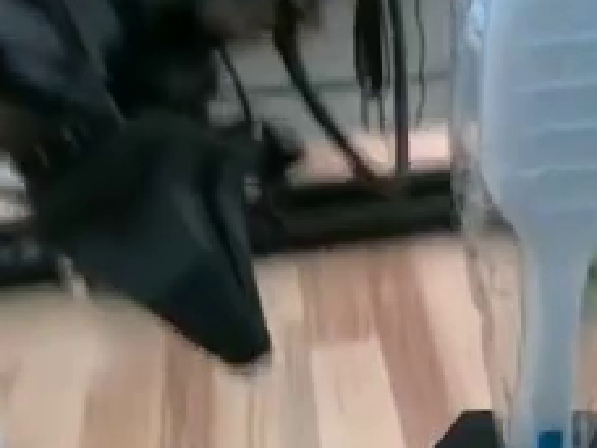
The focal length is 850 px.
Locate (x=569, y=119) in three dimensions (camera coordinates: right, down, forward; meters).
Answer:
(0.027, -0.010, 0.083)

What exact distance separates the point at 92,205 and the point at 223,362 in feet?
0.194

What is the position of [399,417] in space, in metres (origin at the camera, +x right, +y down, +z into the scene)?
(0.057, 0.109, 0.468)

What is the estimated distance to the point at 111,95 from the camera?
0.843 ft

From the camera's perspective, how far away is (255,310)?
0.266 metres

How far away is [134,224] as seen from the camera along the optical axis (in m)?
0.264

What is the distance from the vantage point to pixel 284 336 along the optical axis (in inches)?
21.30

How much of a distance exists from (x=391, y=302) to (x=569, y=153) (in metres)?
0.479

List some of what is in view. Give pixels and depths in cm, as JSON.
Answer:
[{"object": "toothbrush", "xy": [548, 64], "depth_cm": 8.3}]

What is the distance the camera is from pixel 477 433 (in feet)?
0.305

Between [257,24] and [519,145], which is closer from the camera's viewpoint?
[519,145]

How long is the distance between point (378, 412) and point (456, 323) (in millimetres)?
93

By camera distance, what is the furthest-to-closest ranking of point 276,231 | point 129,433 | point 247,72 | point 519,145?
point 276,231, point 129,433, point 247,72, point 519,145

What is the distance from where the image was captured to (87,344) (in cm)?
55.9

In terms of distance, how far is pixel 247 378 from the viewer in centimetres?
51.1

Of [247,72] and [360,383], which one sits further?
[360,383]

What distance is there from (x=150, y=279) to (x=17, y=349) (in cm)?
33.2

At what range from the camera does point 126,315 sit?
58.0cm
